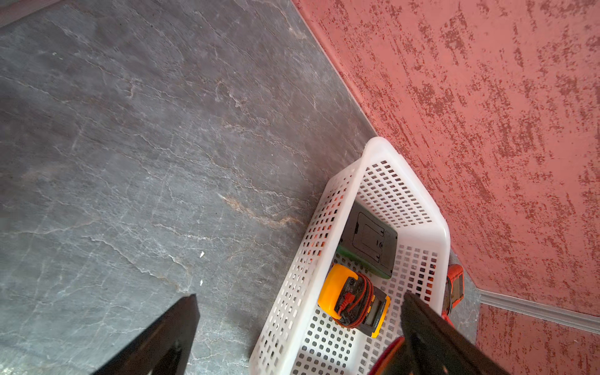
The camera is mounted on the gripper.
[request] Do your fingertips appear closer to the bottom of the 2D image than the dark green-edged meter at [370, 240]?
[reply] yes
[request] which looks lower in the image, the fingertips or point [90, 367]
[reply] point [90, 367]
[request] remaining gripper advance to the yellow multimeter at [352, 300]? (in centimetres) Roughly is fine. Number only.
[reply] 13
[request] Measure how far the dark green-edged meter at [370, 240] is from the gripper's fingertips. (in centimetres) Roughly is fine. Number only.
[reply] 28
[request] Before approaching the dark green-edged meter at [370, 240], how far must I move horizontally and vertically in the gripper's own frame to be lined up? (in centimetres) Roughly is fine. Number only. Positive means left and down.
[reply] [-12, 14]
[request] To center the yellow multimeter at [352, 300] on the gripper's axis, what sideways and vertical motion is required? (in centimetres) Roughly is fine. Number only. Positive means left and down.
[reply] [-8, 18]
